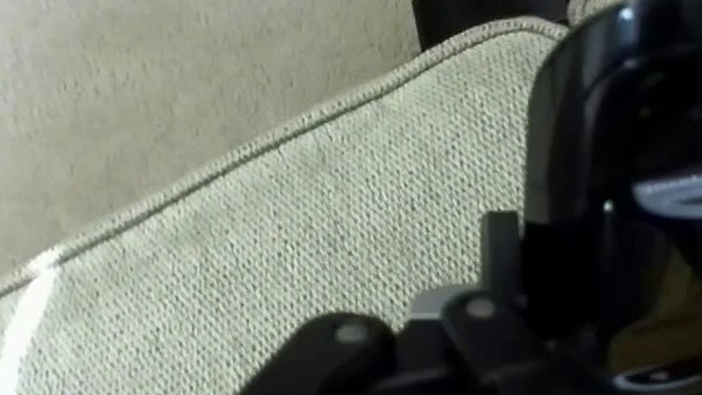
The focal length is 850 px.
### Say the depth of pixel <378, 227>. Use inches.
13.8

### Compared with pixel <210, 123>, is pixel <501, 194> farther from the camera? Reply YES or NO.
NO

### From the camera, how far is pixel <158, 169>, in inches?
37.0

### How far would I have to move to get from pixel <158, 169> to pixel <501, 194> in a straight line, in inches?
25.8

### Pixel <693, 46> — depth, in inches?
4.8

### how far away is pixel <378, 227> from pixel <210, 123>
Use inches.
23.8

